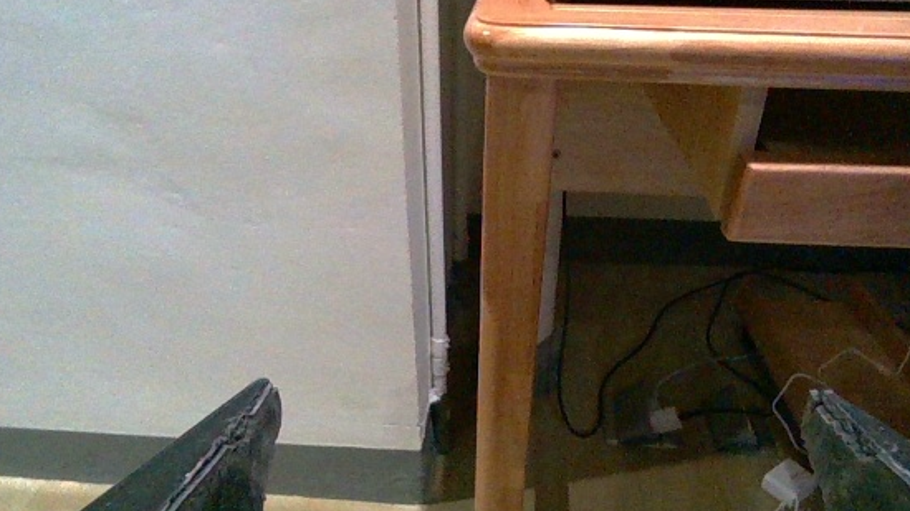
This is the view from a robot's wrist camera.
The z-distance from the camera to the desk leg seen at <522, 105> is thirty-five centimetres.
